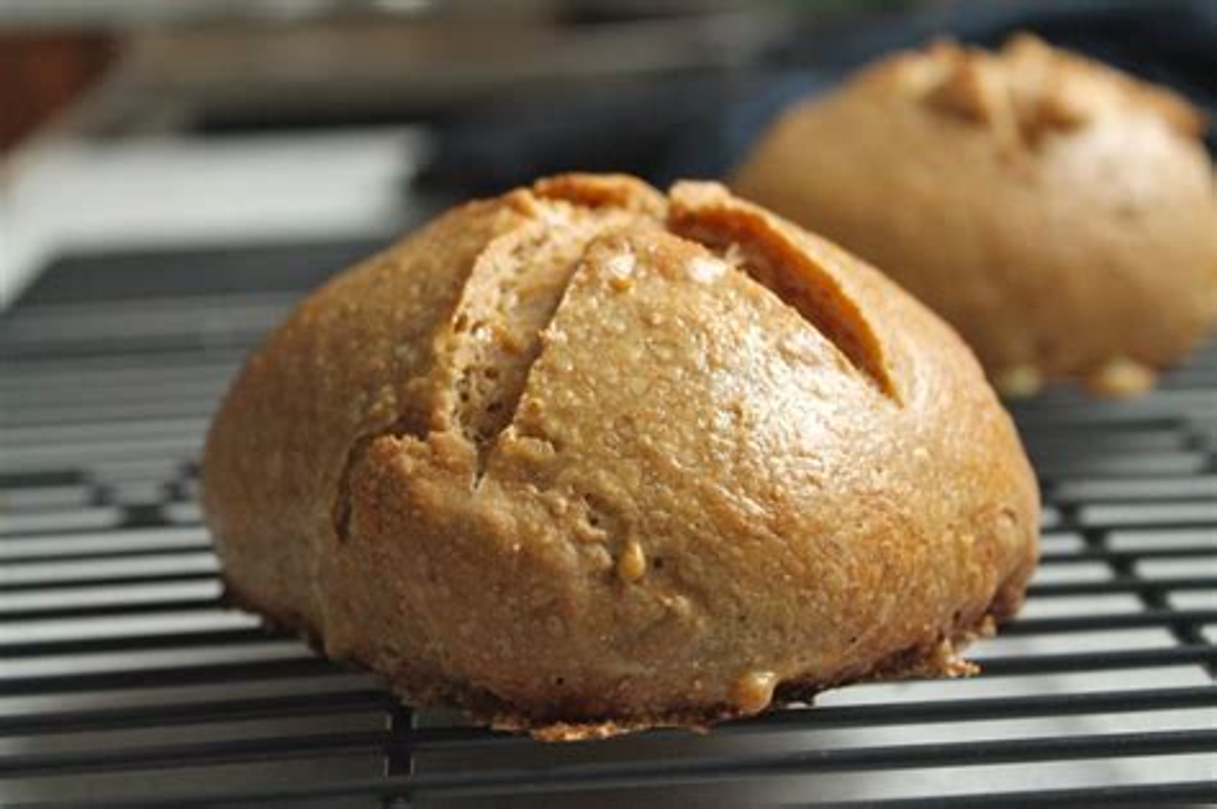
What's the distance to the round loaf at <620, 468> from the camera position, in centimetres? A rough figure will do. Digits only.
36
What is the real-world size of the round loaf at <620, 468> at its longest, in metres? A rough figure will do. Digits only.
0.12
